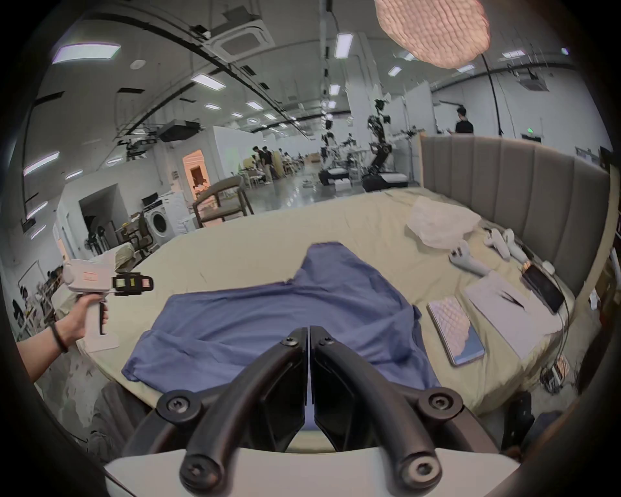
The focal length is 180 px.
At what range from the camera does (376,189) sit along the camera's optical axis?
2.51 metres

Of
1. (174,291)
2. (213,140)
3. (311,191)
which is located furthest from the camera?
(213,140)

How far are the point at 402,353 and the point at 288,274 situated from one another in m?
0.36

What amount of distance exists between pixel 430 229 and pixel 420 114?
2.94 meters

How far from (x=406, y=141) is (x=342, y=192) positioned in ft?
5.56

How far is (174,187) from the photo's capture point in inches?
244.30

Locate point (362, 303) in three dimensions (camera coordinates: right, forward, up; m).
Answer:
(0.108, 0.369, -0.114)

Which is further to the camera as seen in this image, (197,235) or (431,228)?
(197,235)

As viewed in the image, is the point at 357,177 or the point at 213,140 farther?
the point at 213,140

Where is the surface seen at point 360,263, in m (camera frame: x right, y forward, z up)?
(0.135, 0.489, -0.040)

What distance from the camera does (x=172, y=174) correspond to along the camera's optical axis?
6.04 meters

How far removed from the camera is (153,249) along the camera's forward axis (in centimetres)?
257.9

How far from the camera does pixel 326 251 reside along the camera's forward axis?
1.857 ft

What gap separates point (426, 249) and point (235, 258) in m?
0.67

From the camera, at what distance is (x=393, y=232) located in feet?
2.00

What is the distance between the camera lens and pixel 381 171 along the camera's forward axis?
103.11 inches

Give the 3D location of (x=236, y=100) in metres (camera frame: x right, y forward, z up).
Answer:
(-3.064, 5.560, 6.129)

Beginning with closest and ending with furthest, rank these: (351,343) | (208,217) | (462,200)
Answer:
(351,343), (462,200), (208,217)

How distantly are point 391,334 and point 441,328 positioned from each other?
10.4cm

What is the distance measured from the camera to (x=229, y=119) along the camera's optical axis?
20.052 feet

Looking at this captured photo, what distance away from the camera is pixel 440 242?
0.46 metres

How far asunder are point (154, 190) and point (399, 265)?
28.860ft
